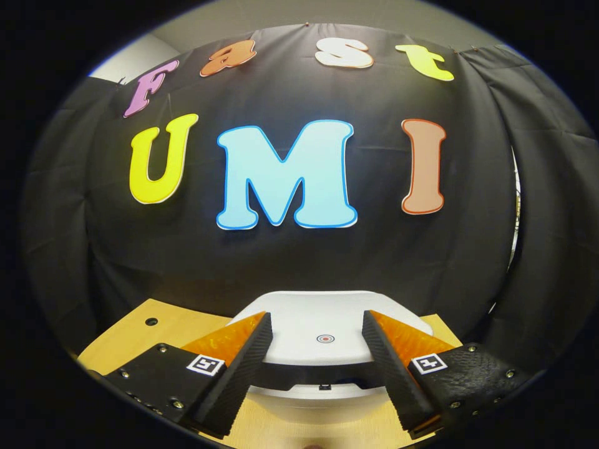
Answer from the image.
Q: So how far away from us is the bin lid at (321, 324) in this picture?
[1] 31.0 cm
[2] 17.5 cm
[3] 9.9 cm
A: [2]
Q: Estimate, in the real 3D scene, the distance from the spot at pixel (419, 166) to the bin lid at (321, 324).
[1] 28.8 cm
[2] 17.7 cm
[3] 47.0 cm
[4] 10.8 cm
A: [3]
Q: I need to know: is the spot at pixel (170, 299) nearer the camera than the spot at pixel (326, 353) is?
[1] Yes
[2] No
A: [2]
Q: I'd like the distance from the camera to the spot at pixel (448, 337).
[1] 35.7 cm
[2] 18.2 cm
A: [1]
Q: Which of the two, the spot at pixel (455, 251) or the spot at pixel (287, 339), is further from the camera?
[1] the spot at pixel (455, 251)
[2] the spot at pixel (287, 339)
A: [1]
